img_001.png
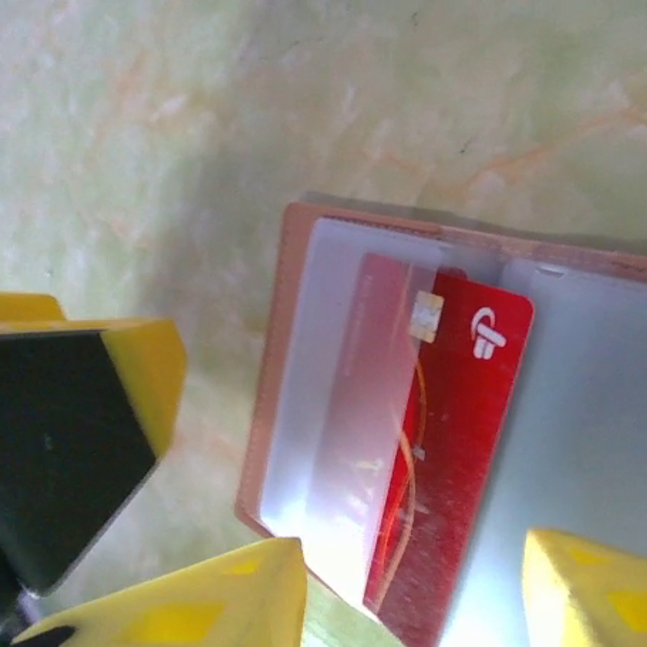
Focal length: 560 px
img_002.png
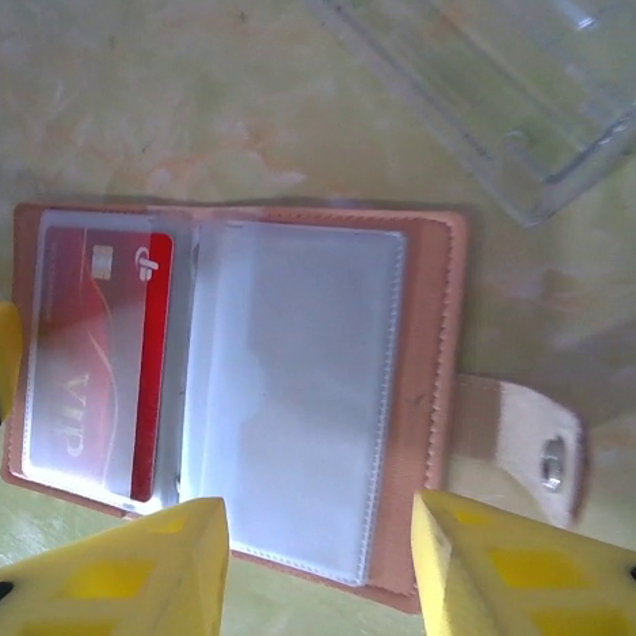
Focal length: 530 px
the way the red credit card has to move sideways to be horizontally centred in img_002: right.
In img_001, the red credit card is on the right.
